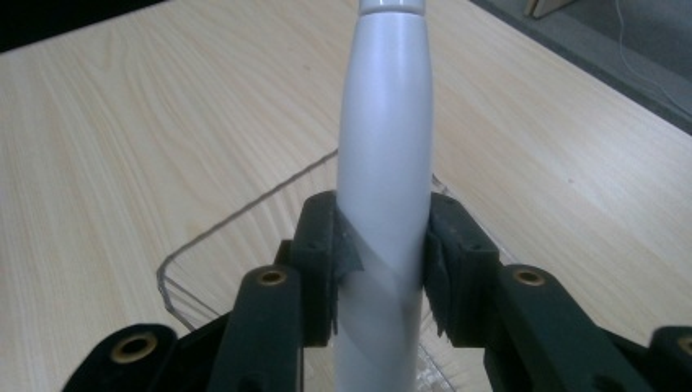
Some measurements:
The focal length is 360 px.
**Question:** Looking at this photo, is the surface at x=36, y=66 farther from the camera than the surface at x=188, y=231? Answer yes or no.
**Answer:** Yes.

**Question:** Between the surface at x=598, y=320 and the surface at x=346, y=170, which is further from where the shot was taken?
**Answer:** The surface at x=598, y=320.

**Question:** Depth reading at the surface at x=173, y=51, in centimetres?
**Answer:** Approximately 34.3 centimetres.

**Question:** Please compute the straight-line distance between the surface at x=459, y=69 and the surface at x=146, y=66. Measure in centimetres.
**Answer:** Approximately 29.3 centimetres.

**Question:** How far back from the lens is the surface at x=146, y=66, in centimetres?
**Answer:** Approximately 33.2 centimetres.

